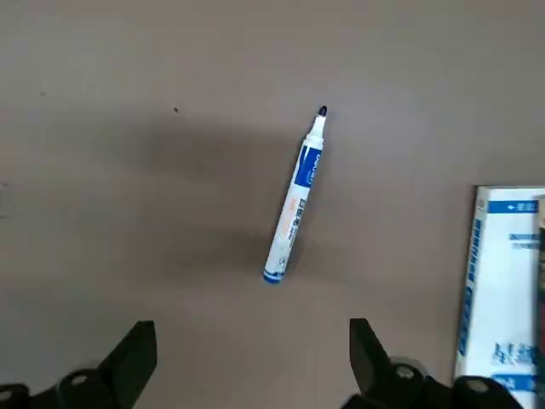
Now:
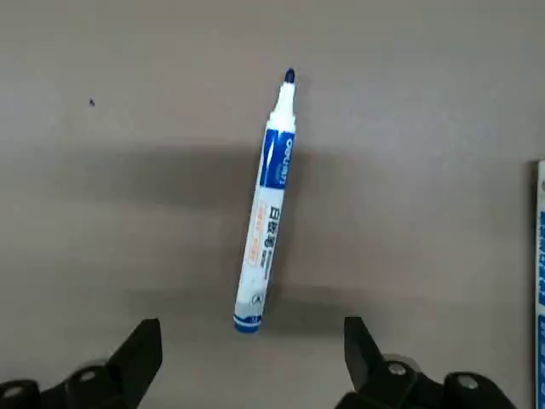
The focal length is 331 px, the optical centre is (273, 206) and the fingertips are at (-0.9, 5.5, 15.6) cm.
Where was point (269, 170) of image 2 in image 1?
[302, 174]
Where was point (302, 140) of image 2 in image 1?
[327, 155]
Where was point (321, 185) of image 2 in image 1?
[336, 187]
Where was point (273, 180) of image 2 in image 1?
[304, 180]
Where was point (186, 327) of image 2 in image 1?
[227, 276]
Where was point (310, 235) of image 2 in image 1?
[323, 220]
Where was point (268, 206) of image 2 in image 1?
[298, 198]
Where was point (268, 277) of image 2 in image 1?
[292, 245]
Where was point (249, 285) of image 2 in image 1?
[278, 250]
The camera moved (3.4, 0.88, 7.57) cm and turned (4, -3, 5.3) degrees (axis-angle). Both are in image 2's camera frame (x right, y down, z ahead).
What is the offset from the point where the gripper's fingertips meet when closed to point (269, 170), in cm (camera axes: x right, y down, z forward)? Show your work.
Match in image 1: (302, 174)
Lens distortion: small
Without the rotation = (302, 174) rotated by (-4, 3, -5.3) degrees = (317, 194)
Disparity in x = 317 - 269 = 48 px
Pixels from centre = 317 - 273 = 44 px
Depth = (focal length * move right - pixels from centre * move ahead) / disparity = (331 * 3.4 - 44 * 7.57) / 48 = (1125.4 - 333.08) / 48 = 792.32 / 48 = 16.5 cm
Right of the camera = (x - centre x) * depth / focal length = (269 - 273) * 16.5 / 331 = -0.2 cm
Down from the camera = (y - centre y) * depth / focal length = (170 - 206) * 16.5 / 331 = -1.8 cm
From the fingertips = (right, down, depth) - fingertips = (-0.2, -1.8, 16.5) - (-0.9, 5.5, 15.6) = (0.7, -7.3, 0.9) cm
Between the fingers? no
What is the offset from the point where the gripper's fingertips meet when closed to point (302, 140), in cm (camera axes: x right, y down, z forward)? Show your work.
Match in image 1: (327, 155)
Lens distortion: small
Without the rotation = (327, 155) rotated by (-4, 3, -5.3) degrees = (340, 172)
Disparity in x = 340 - 302 = 38 px
Pixels from centre = 340 - 273 = 67 px
Depth = (focal length * move right - pixels from centre * move ahead) / disparity = (331 * 3.4 - 67 * 7.57) / 38 = (1125.4 - 507.19) / 38 = 618.21 / 38 = 16.3 cm
Right of the camera = (x - centre x) * depth / focal length = (302 - 273) * 16.3 / 331 = 1.4 cm
Down from the camera = (y - centre y) * depth / focal length = (140 - 206) * 16.3 / 331 = -3.3 cm
From the fingertips = (right, down, depth) - fingertips = (1.4, -3.3, 16.3) - (-0.9, 5.5, 15.6) = (2.3, -8.8, 0.7) cm
Between the fingers? no
